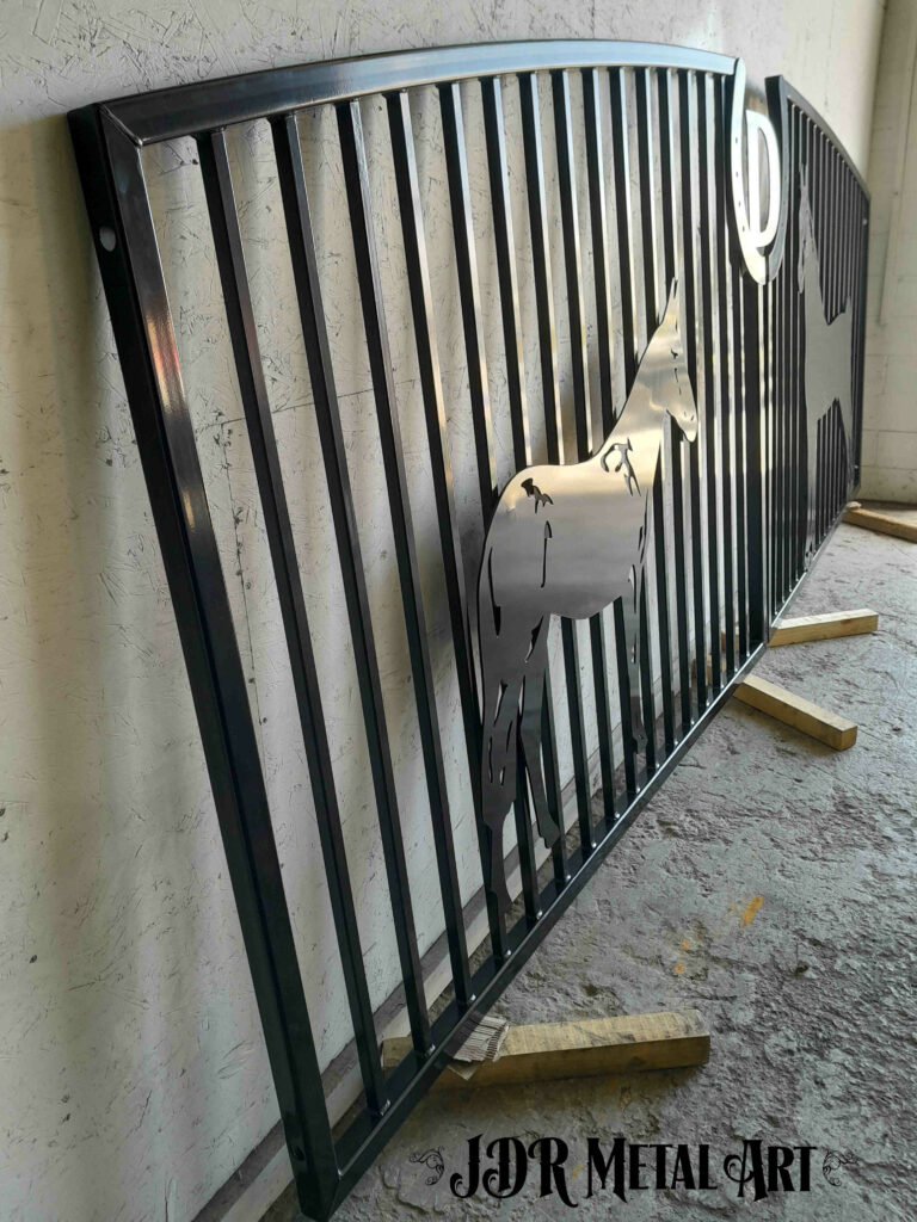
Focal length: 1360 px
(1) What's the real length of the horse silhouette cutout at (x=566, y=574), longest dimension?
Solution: Maybe 3.7 ft.
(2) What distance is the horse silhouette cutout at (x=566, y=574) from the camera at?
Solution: It's 8.2 ft away.
